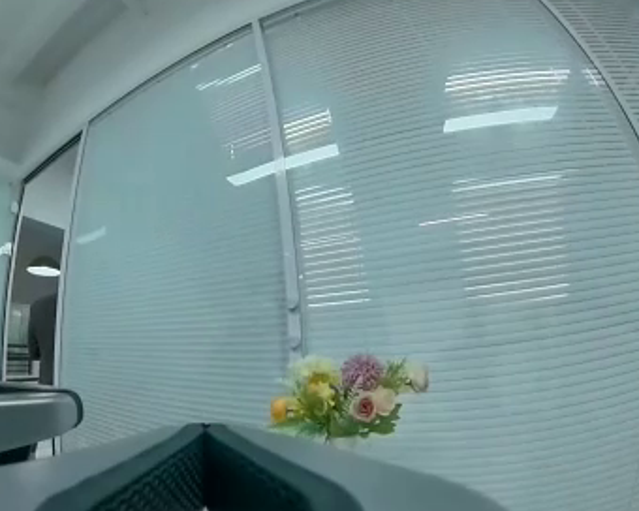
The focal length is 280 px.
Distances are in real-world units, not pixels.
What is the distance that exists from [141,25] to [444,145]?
188.7cm

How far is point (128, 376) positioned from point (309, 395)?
0.698 metres

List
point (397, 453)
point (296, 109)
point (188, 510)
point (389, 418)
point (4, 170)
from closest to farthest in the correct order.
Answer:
point (188, 510) < point (389, 418) < point (397, 453) < point (296, 109) < point (4, 170)

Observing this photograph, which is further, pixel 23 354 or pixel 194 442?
pixel 23 354

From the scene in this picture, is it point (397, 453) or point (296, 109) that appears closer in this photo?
point (397, 453)

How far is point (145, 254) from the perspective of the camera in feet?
2.827

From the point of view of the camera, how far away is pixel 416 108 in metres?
0.806

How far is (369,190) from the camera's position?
2.524 ft

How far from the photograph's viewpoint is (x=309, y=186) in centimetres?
80.5

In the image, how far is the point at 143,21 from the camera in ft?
4.336

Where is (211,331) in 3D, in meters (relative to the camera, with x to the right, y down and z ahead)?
(-0.299, 0.220, 0.751)

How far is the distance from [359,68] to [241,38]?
571 millimetres

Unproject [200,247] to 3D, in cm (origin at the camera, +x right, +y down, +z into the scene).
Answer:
(-36.3, -3.1, 82.7)

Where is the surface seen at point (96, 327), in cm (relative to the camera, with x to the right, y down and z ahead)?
(-82.4, 27.4, 82.5)

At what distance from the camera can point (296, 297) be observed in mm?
716

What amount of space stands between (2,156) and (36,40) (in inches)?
40.62

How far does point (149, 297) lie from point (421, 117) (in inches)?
39.17

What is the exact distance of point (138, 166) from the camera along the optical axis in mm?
983

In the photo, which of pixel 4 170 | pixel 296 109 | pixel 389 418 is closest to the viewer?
pixel 389 418

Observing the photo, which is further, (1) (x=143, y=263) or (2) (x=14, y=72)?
(2) (x=14, y=72)

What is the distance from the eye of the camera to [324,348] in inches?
26.95

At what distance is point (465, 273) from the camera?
2.212 feet

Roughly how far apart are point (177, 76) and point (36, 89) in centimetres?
197.2
